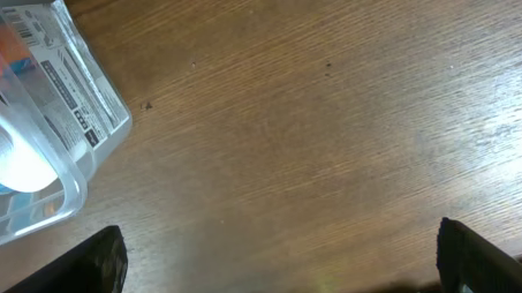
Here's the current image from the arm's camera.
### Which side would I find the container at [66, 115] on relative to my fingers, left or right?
Left

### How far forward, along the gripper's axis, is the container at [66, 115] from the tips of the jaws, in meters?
Approximately 0.115 m

